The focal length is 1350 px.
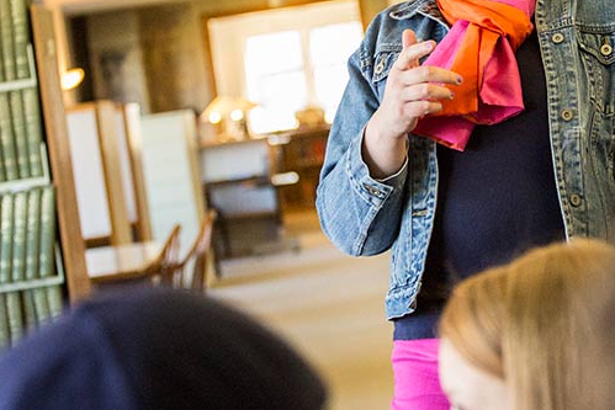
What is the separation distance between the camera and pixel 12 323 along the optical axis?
20.3ft

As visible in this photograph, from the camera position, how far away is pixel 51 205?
6138 millimetres

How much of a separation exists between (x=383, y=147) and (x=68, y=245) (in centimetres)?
456

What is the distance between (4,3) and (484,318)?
18.3 ft

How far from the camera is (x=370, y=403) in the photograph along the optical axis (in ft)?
20.9

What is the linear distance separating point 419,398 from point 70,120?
31.5ft

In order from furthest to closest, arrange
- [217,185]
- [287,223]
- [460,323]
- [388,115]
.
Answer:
[287,223] > [217,185] > [388,115] > [460,323]

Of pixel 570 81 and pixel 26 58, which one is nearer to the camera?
pixel 570 81

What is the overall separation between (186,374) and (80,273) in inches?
228

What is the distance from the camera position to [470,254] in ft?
5.83

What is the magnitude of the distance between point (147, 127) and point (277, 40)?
21.7ft

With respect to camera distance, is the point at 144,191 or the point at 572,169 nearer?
the point at 572,169

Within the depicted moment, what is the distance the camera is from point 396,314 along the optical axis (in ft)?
5.96

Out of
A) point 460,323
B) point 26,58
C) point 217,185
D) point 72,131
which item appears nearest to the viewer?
point 460,323

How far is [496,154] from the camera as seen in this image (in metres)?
1.80

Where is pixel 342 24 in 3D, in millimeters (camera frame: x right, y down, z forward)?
(512, -2701, 19996)

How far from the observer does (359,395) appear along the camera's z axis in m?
6.54

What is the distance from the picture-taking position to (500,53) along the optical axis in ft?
5.97

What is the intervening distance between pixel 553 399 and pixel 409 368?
3.64 ft

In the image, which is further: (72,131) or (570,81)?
(72,131)

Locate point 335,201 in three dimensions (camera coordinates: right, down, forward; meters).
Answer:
(0.04, -0.01, 1.89)

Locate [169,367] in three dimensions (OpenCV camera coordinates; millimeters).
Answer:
(-68, 80, 676)

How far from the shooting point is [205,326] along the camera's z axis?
27.4 inches
